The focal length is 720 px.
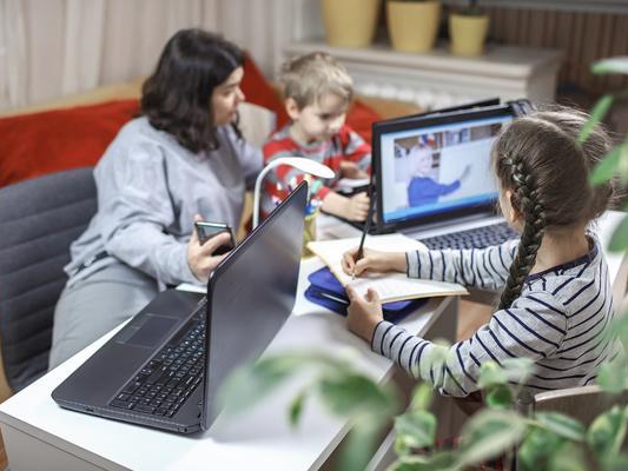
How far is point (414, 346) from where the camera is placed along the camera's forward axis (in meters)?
1.26

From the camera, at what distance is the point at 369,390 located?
46cm

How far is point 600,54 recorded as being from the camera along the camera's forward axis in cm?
342

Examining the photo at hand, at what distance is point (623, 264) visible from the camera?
69.1 inches

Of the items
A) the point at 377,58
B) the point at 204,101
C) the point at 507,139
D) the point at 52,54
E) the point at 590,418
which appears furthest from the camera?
the point at 377,58

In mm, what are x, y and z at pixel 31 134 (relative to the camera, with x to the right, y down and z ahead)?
(-974, -347, 2472)

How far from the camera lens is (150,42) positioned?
10.3ft

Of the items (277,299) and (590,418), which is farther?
(277,299)

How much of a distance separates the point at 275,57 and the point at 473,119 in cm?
213

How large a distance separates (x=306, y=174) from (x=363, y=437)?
1431 millimetres

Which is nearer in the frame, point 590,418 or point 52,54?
point 590,418

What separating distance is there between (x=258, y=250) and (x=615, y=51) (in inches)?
112

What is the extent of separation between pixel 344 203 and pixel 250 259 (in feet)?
2.74

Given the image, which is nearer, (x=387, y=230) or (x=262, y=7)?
(x=387, y=230)

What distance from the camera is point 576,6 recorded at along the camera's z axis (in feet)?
11.0

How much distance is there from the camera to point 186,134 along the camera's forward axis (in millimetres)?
1827

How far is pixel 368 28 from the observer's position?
11.6 ft

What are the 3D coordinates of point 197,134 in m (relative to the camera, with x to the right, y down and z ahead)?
(-0.30, -0.26, 1.83)

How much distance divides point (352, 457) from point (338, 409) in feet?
0.11

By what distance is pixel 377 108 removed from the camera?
3185 millimetres

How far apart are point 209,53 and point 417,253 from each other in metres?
0.75

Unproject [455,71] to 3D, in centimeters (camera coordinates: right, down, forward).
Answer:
(64, -74, 326)

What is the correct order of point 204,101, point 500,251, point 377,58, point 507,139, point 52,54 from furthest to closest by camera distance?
point 377,58 → point 52,54 → point 204,101 → point 500,251 → point 507,139
